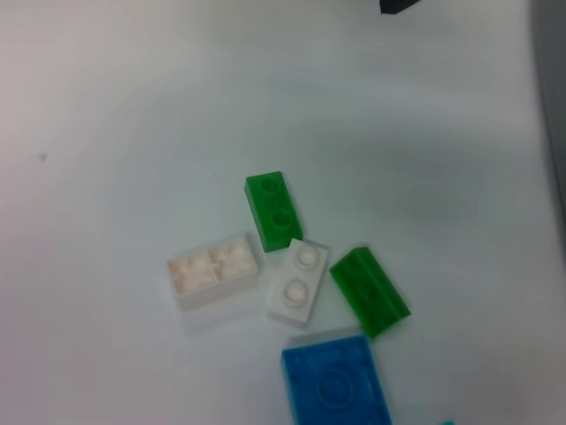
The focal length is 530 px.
Not the length, the width: how wide is the white block at column 215, row 272, in centimetres?
Width-wise, the white block at column 215, row 272 comes in at 2.1cm.
How much is the width of the green block at column 276, row 217, in centimetres?
Side to side, the width of the green block at column 276, row 217 is about 1.7cm.
How big is the green block at column 276, row 217 along its longest side, in centimetres?
In real life, the green block at column 276, row 217 is about 3.3cm long.
